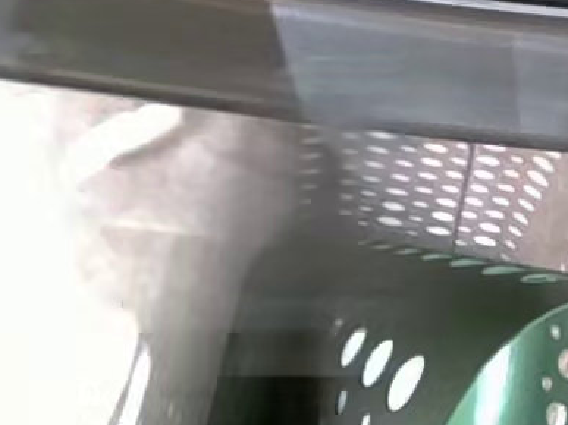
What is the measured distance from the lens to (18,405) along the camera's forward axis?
576 mm

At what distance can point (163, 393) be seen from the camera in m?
0.593

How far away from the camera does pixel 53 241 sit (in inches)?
22.33

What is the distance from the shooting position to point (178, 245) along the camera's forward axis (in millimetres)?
584

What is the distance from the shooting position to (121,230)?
22.63 inches
